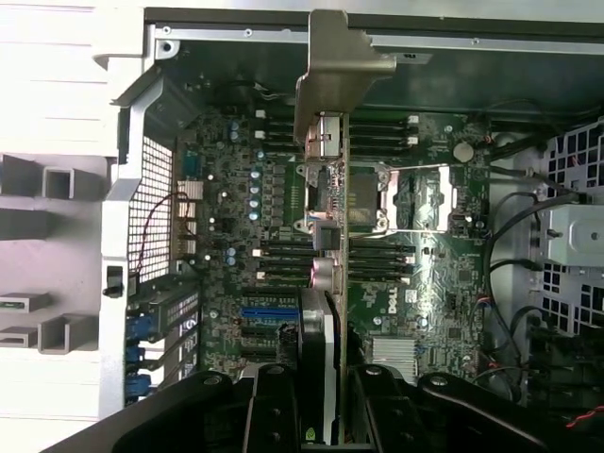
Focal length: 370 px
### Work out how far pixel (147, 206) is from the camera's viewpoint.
28.7 centimetres

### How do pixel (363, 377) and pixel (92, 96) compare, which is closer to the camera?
pixel (363, 377)

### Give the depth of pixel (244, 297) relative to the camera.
37.3 centimetres

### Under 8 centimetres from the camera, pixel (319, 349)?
no

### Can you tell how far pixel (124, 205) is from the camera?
22.4 centimetres

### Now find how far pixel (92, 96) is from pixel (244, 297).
27.0 centimetres

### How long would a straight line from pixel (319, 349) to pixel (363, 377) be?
2.1 centimetres

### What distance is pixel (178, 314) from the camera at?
30.6 centimetres

